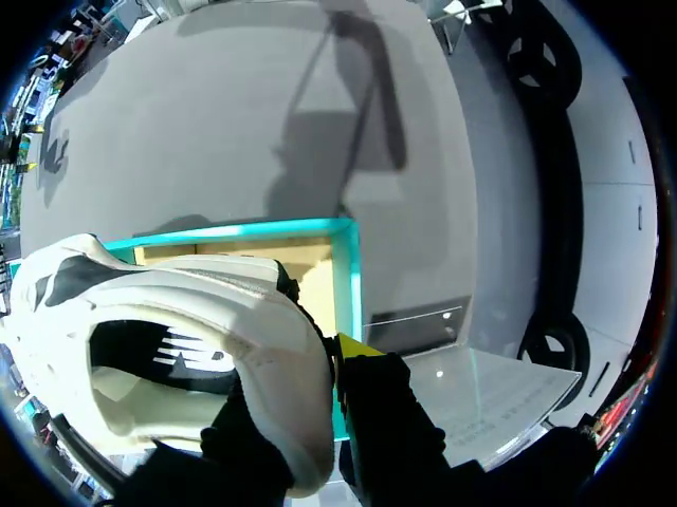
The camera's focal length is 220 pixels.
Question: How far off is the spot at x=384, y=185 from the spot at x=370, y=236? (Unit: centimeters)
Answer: Between the spot at x=370, y=236 and the spot at x=384, y=185, the distance is 8.3 centimeters.

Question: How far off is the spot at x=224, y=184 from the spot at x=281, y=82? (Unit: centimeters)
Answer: Between the spot at x=281, y=82 and the spot at x=224, y=184, the distance is 19.7 centimeters.

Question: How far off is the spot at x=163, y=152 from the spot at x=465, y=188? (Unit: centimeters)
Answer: Between the spot at x=465, y=188 and the spot at x=163, y=152, the distance is 55.1 centimeters.

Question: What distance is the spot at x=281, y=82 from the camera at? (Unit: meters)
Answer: In this image, the depth of the spot at x=281, y=82 is roughly 0.289 meters.

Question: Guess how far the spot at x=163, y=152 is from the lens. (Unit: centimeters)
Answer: Seen from the camera, the spot at x=163, y=152 lies at a depth of 27.9 centimeters.

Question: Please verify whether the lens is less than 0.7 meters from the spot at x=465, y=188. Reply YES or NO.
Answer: YES

